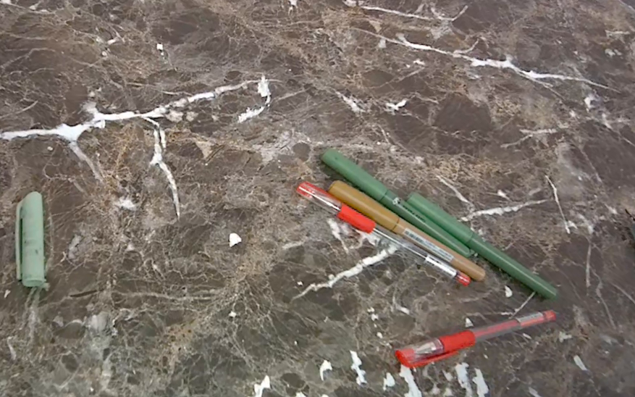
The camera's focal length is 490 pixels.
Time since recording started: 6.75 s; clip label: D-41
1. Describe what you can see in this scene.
Several pens lie on a dark brown, marble-patterned surface with white veins. Two green pens, a tan pen and a clear pen with red parts are grouped together, and another clear and red pen lies below them. A short pale green object with a clip sits by itself on the left.
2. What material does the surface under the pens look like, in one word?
Marble
3. Is it the case that point (30, 280) is closer to the camera than the dark brown marble-patterned tabletop at (192, 51)? (yes/no)
Yes.
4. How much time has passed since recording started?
6.75 s have passed since recording started.
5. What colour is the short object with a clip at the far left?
It is pale green.
